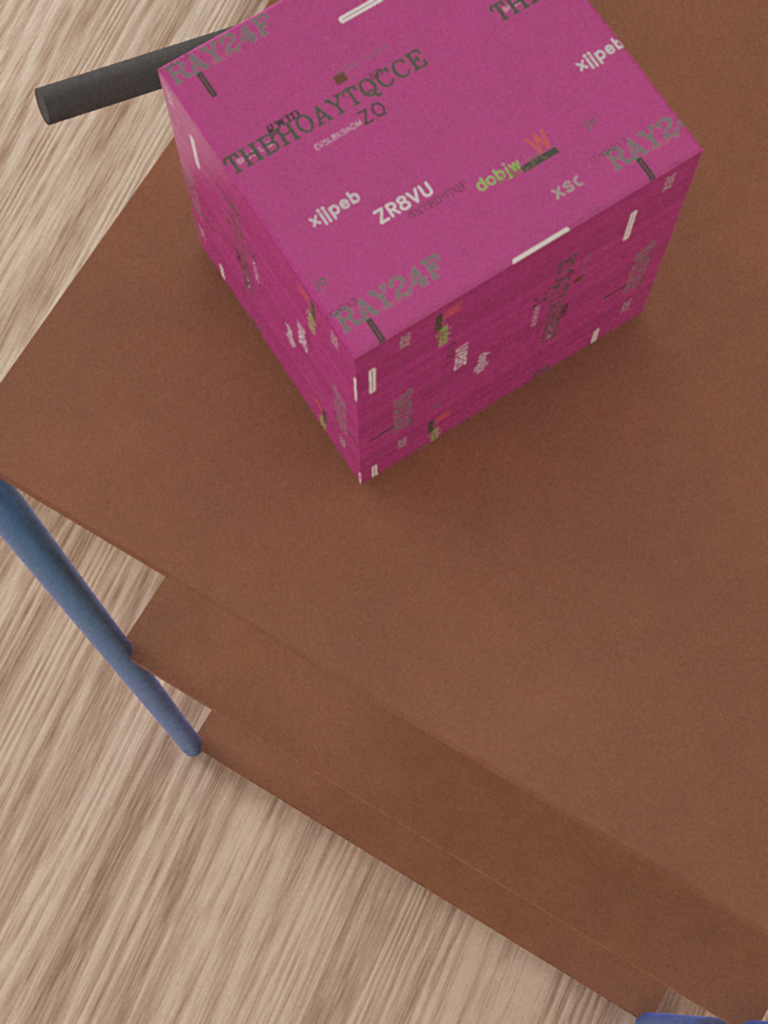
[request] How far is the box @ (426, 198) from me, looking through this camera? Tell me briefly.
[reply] 369 millimetres from the camera.
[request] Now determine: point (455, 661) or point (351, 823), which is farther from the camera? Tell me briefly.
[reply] My answer is point (351, 823).
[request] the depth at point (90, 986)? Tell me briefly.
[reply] Its depth is about 964 millimetres.
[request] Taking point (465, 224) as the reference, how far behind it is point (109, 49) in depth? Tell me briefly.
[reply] About 764 millimetres further away.
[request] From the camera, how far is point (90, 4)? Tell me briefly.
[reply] About 1141 millimetres from the camera.
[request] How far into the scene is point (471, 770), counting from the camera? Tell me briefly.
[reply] Its depth is about 708 millimetres.
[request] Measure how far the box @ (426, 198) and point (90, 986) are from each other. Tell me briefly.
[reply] That's roughly 709 millimetres.
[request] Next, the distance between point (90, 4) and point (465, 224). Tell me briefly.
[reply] That's roughly 852 millimetres.
